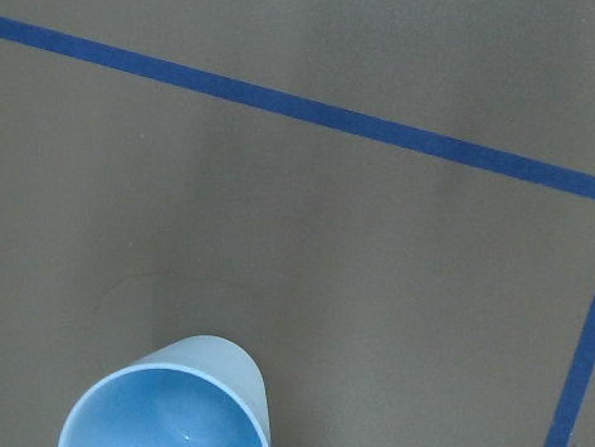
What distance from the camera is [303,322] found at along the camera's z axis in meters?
0.280

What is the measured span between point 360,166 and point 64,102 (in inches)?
5.77

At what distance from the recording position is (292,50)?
0.893 feet

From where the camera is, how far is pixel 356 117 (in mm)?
273

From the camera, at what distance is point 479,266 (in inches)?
10.85

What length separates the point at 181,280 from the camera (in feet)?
0.921

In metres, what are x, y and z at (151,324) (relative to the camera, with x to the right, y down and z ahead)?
(-0.072, 0.050, 0.283)

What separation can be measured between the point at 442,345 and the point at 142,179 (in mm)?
164

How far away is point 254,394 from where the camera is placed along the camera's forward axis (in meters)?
0.231

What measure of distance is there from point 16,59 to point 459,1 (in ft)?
0.696

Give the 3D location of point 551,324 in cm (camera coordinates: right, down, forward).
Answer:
(11.7, 4.7, 27.6)

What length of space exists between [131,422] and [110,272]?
7.2 centimetres

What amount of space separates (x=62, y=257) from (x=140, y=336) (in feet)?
0.181

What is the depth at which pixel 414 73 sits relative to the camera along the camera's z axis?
27.1 cm

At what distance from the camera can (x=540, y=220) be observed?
273 millimetres

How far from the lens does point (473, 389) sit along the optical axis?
27.9cm

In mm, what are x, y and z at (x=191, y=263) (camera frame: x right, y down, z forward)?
(-51, 20, 280)

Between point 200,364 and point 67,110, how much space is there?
0.148 meters
